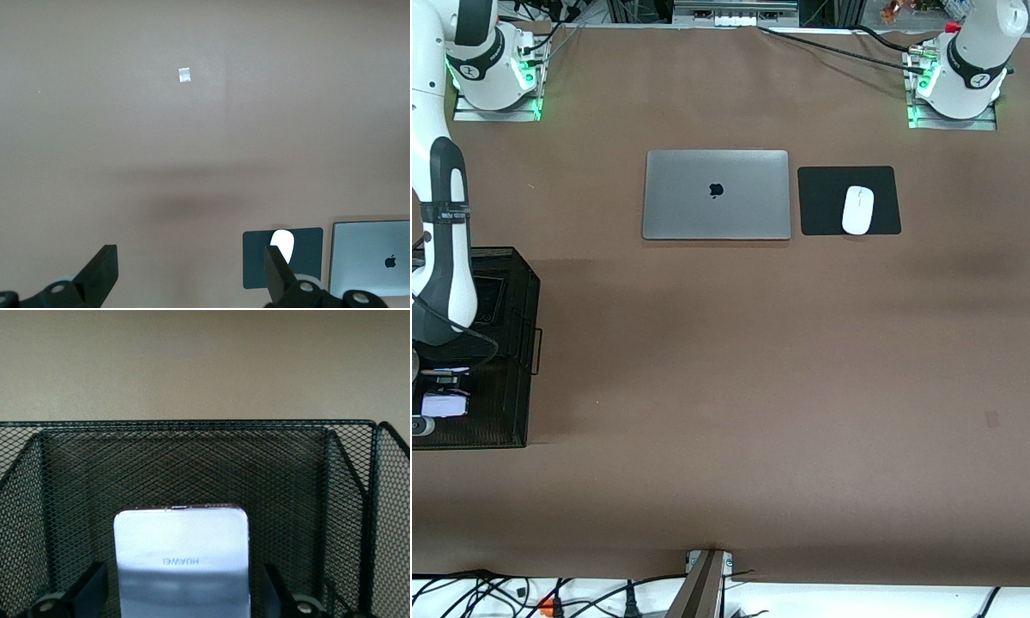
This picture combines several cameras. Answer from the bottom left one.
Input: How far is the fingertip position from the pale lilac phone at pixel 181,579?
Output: 0.024 m in a straight line.
